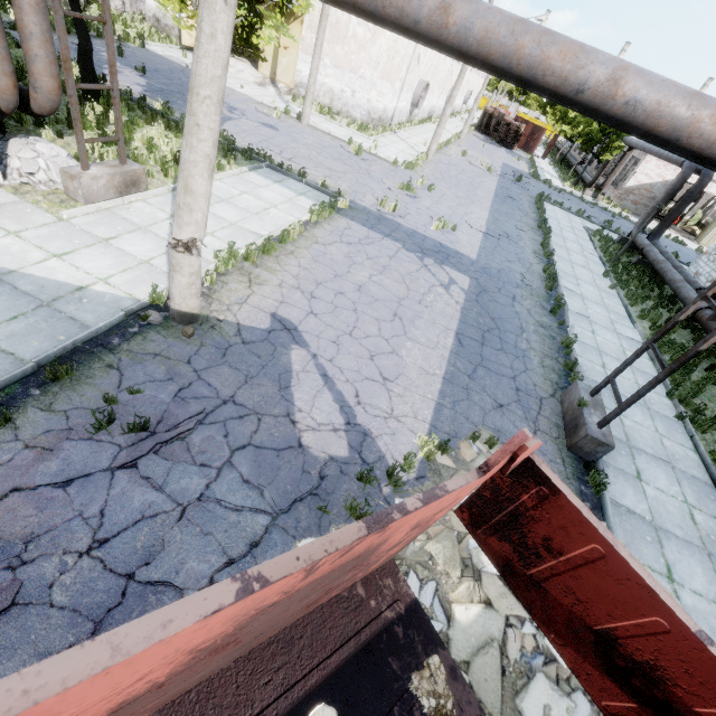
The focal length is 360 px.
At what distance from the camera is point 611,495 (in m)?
6.64

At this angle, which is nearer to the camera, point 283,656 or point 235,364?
point 283,656

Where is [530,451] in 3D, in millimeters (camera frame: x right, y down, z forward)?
(1216, 657, 2520)

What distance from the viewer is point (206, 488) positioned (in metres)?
4.54

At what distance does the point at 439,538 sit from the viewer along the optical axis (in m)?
4.50

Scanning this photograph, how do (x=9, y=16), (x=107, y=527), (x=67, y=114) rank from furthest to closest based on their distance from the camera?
(x=9, y=16) → (x=67, y=114) → (x=107, y=527)

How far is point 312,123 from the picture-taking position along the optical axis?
67.3 ft

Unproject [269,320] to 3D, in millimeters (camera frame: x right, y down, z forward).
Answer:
(-1797, -757, 7234)

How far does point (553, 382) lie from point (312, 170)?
40.3 ft

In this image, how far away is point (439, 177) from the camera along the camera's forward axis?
21.2 metres

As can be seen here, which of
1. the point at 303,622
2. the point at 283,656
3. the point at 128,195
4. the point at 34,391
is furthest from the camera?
the point at 128,195

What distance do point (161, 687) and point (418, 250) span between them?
487 inches

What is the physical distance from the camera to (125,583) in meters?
3.64

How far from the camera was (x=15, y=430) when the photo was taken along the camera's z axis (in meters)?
4.34

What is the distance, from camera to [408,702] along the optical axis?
2391 millimetres

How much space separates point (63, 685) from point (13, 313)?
684 cm

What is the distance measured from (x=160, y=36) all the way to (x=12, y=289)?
29.7 metres

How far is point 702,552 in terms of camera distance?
6398 mm

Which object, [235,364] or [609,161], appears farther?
[609,161]

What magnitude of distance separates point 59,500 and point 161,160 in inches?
386

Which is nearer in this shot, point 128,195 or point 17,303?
point 17,303

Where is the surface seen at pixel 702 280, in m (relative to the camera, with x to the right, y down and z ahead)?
(20.21, -4.57, 21.03)

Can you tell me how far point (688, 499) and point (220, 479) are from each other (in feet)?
29.7
